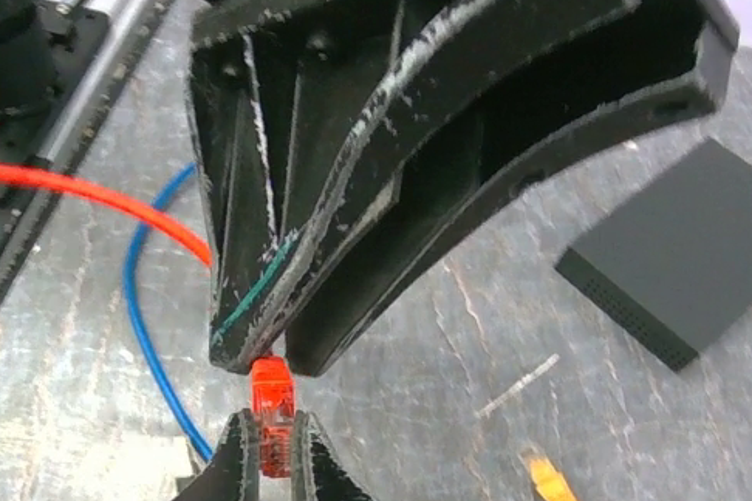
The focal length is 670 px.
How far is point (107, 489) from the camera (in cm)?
35.4
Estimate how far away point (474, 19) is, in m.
0.107
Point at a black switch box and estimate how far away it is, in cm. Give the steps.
Pixel: (701, 240)
Endpoints: (639, 192), (751, 303)
Size in the image = √((751 - 639)² + (303 - 192)²) = 158 px
Real size ≈ 9.7 cm
Distance = focal length · real size / size in the image = 670 · 9.7 / 158 = 41.1 cm
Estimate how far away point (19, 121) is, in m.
0.462
